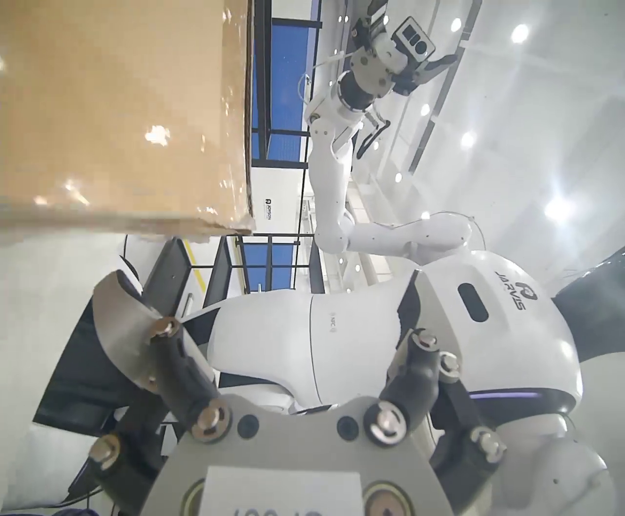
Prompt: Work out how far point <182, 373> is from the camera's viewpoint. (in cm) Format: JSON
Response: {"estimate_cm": 7.2}

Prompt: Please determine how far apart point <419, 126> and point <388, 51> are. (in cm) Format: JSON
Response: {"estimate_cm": 552.6}

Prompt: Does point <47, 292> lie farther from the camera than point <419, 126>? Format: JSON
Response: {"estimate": false}

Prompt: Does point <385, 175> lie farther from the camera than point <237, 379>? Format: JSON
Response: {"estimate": true}

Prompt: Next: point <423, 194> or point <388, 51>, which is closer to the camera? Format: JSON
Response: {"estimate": "point <388, 51>"}

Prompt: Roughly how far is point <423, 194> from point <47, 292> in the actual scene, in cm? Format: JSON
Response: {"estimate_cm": 585.0}

